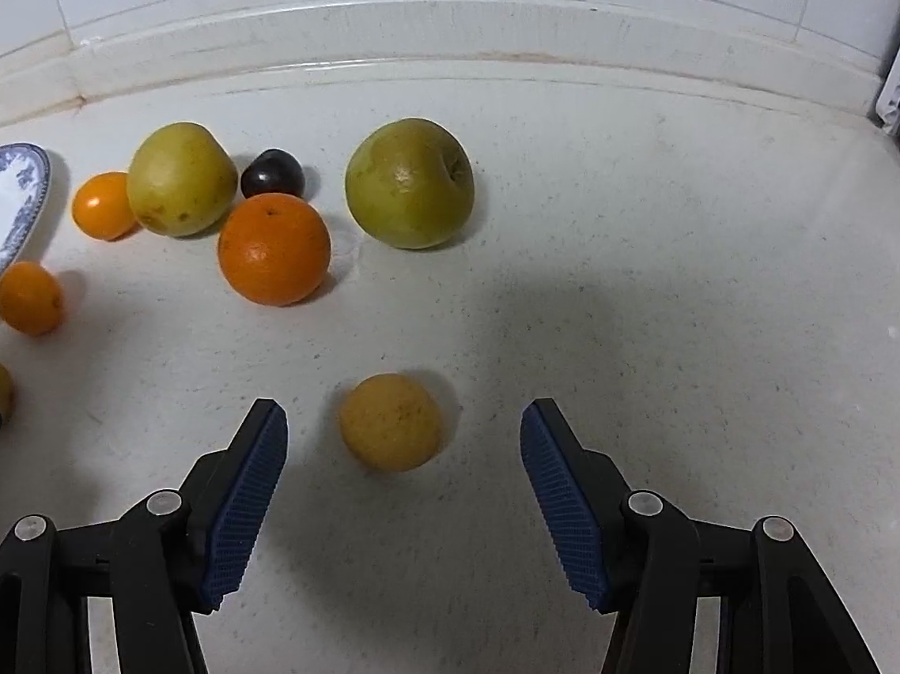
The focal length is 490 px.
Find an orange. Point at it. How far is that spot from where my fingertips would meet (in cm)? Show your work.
Where the fingertips would meet: pixel (407, 412), depth ≈ 12.9 cm
Orange: pixel (275, 244), depth ≈ 15.7 cm
Ahead = object depth - fingertip depth = 15.7 - 12.9 = 2.8 cm
Right of the fingertips ≈ -4.3 cm
Down from the fingertips ≈ -4.7 cm
Straight-line distance = √(ahead² + right² + down²) = √(2.8² + (-4.3)² + (-4.7)²) = 7.0 cm
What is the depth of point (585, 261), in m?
0.19
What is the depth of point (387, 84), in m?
0.29
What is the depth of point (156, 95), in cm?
30.5
